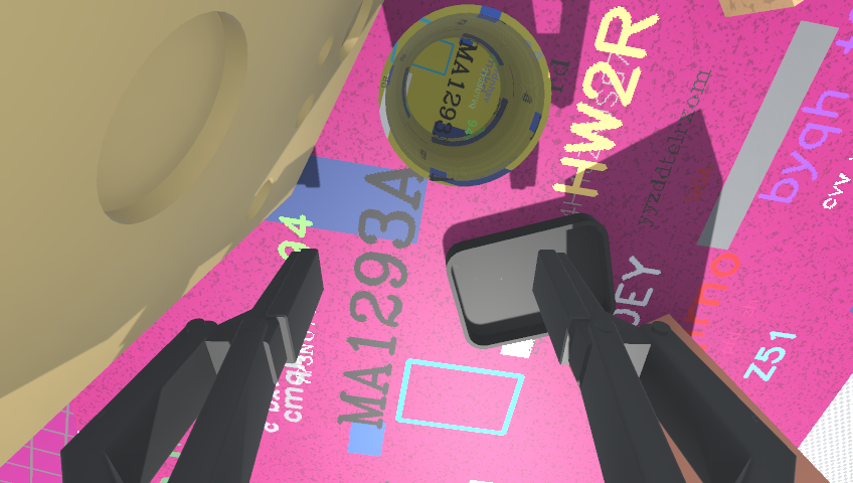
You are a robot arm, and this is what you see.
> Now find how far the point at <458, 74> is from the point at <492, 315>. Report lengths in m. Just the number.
0.111
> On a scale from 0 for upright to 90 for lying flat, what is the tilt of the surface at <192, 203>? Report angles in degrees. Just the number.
0
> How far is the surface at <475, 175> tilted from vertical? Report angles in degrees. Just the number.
3
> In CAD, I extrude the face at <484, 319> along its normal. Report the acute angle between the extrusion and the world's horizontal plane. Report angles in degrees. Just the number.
90
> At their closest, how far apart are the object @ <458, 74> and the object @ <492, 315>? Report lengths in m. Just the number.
0.045
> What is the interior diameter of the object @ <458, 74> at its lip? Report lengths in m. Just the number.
0.040
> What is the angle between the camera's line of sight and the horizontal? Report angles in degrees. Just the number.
67
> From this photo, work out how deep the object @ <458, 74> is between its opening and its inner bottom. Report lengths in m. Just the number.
0.056
